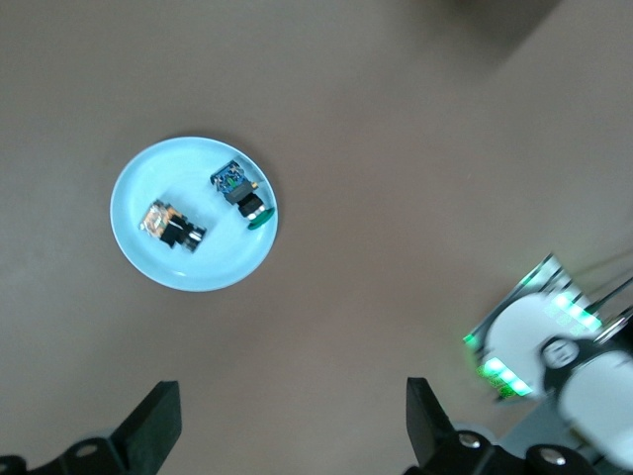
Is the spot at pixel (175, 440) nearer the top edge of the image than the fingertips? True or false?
False.
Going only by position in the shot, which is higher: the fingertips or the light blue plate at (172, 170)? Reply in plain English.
In the shot, the light blue plate at (172, 170) appears higher than the fingertips.
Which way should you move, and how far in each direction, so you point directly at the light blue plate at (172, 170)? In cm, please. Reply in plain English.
Roughly 15.7 cm left and 11.9 cm up.
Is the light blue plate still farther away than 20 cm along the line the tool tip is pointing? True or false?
true
